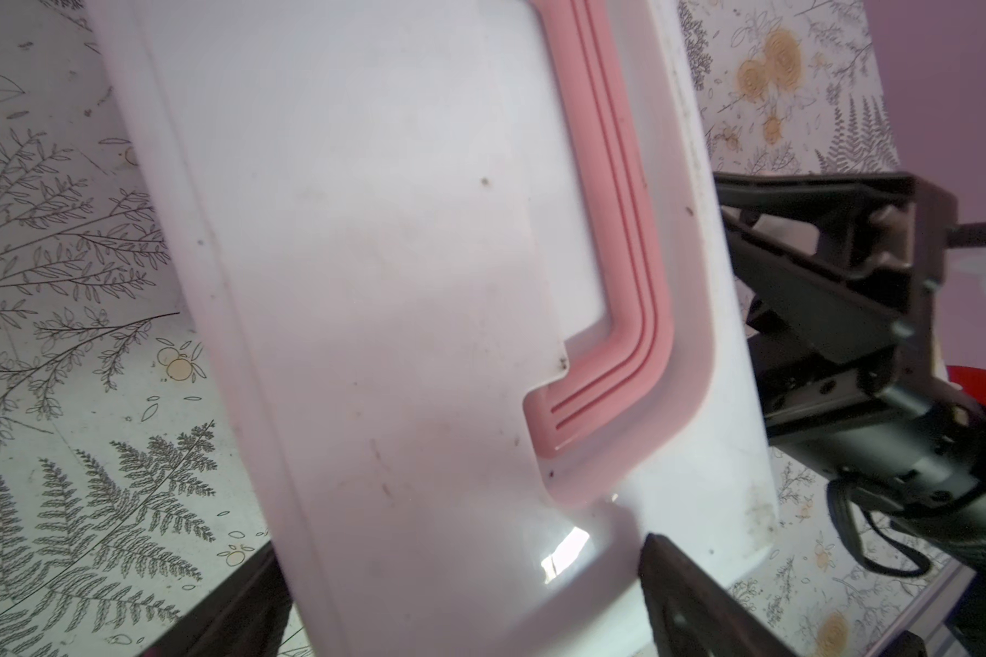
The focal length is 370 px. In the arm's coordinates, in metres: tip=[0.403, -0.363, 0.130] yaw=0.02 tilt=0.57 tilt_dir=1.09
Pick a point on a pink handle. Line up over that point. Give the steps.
Pink handle: at (615, 373)
Going straight down, the gripper lands at: (469, 553)
Gap right in the image: about 0.037 m
Gap up in the image: about 0.043 m
Image right, in the arm's axes = (cos(yaw), sin(yaw)) = (cos(0.02), sin(0.02)) = (1.000, 0.020)
Image up, in the arm's axes = (-sin(yaw), cos(yaw)) = (-0.020, 1.000)
Move = gap right * image right + gap up * image up = 0.037 * (1.000, 0.020) + 0.043 * (-0.020, 1.000) = (0.036, 0.044) m
Goal = tip + move = (0.403, -0.363) + (0.036, 0.044) = (0.439, -0.319) m
Distance to move = sqrt(0.036^2 + 0.044^2) = 0.057 m
Lined up already (within 0.02 m)? 0.057 >= 0.02, so no
